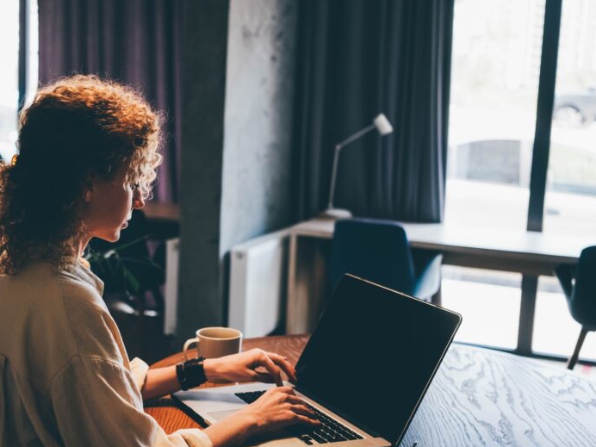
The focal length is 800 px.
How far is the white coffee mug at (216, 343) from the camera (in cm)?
162.1
